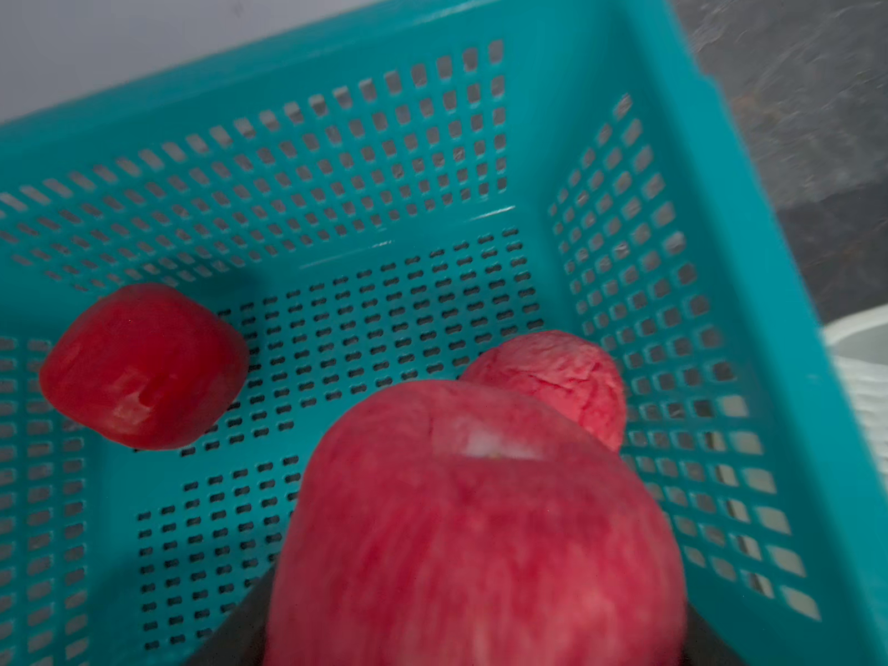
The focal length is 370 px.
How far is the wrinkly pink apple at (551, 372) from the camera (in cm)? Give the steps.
Actual span ≈ 5.4 cm
Endpoints: (496, 347), (626, 407)
Apparent span = sqrt((626 - 496)^2 + (407 - 347)^2) = 143 px
Depth = focal length * actual span / apparent span = 370 * 5.4 / 143 = 14.0 cm
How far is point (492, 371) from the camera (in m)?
0.147
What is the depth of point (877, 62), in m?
0.222
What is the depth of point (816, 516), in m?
0.098
